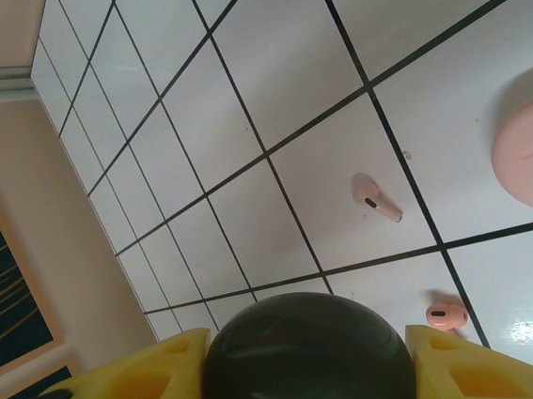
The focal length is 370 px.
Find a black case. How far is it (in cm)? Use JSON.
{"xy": [310, 368], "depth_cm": 7.8}
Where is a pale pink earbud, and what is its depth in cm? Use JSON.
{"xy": [377, 198], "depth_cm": 22.1}
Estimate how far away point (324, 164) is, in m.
0.247
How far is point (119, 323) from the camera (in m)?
0.599
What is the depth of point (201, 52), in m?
0.289
